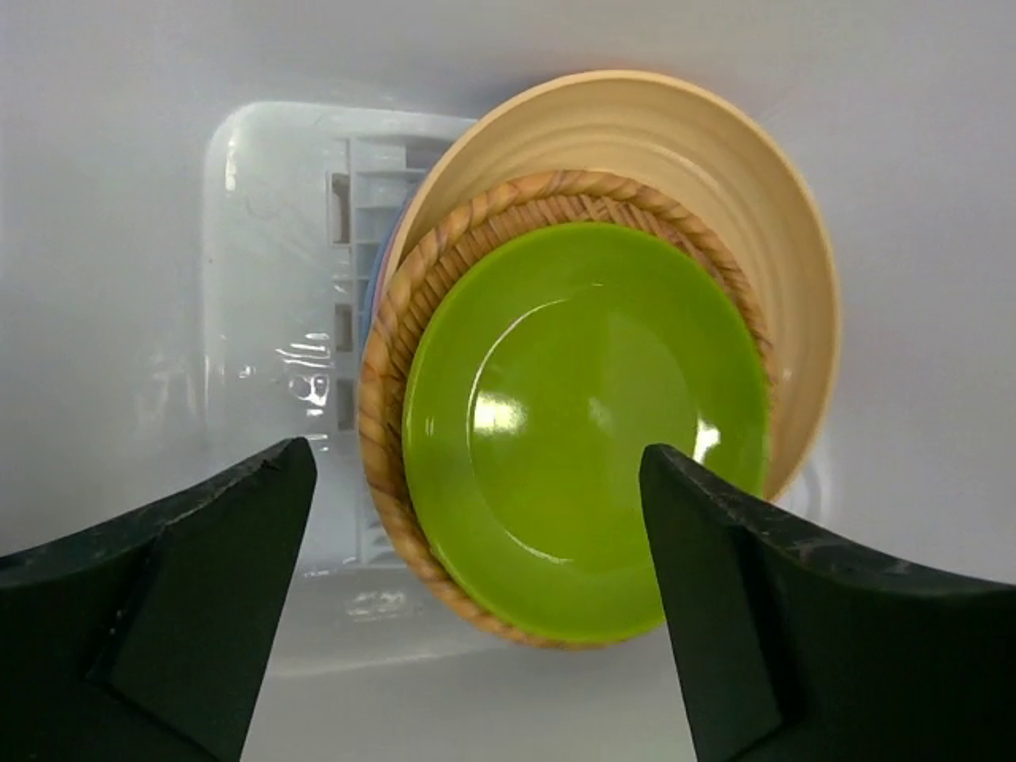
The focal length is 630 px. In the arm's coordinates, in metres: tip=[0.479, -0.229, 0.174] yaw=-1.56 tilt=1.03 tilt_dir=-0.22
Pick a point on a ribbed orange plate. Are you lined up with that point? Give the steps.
Ribbed orange plate: pixel (399, 334)
Going straight down, the gripper lands at: (420, 455)
Error right in the image ≈ -0.008 m
Error up in the image ≈ 0.039 m
Image right, in the arm's axes = (cos(yaw), sin(yaw)) = (cos(-1.56), sin(-1.56)) = (0.011, -1.000)
Image up, in the arm's axes = (-sin(yaw), cos(yaw)) = (1.000, 0.011)
Move = error right × image right + error up × image up = -0.008 × (0.011, -1.000) + 0.039 × (1.000, 0.011) = (0.039, 0.008) m
Goal = tip + move = (0.479, -0.229) + (0.039, 0.008) = (0.518, -0.221) m
Length of the move = √(0.039² + 0.008²) = 0.040 m
Lined up (within 0.02 m)? 0.040 ≥ 0.02, so no
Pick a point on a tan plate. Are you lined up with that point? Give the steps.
Tan plate: pixel (699, 143)
Going straight down, the gripper lands at: (420, 455)
Error right in the image ≈ 0.111 m
Error up in the image ≈ 0.124 m
Image right, in the arm's axes = (cos(yaw), sin(yaw)) = (cos(-1.56), sin(-1.56)) = (0.011, -1.000)
Image up, in the arm's axes = (-sin(yaw), cos(yaw)) = (1.000, 0.011)
Move = error right × image right + error up × image up = 0.111 × (0.011, -1.000) + 0.124 × (1.000, 0.011) = (0.125, -0.110) m
Goal = tip + move = (0.479, -0.229) + (0.125, -0.110) = (0.604, -0.339) m
Length of the move = √(0.125² + (-0.110)²) = 0.167 m
Lined up (within 0.02 m)? 0.167 ≥ 0.02, so no
